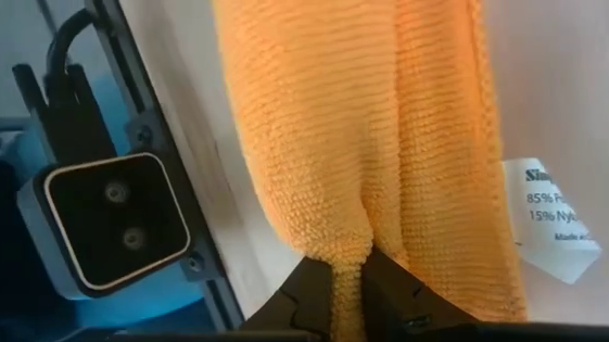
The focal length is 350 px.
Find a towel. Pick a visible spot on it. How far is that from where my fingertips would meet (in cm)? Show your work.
Where the fingertips would meet: pixel (333, 256), depth ~ 10.9 cm
Towel: pixel (359, 249), depth ~ 8.8 cm
Forward = object depth - fingertip depth = 8.8 - 10.9 = -2.1 cm
Right of the fingertips ~ 0.5 cm
Down from the fingertips ~ -0.5 cm
Distance = sqrt(forward**2 + right**2 + down**2) = sqrt((-2.1)**2 + 0.5**2 + (-0.5)**2) = 2.2 cm
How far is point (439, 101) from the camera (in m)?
0.085
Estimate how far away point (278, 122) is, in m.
0.085
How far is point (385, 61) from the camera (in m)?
0.084
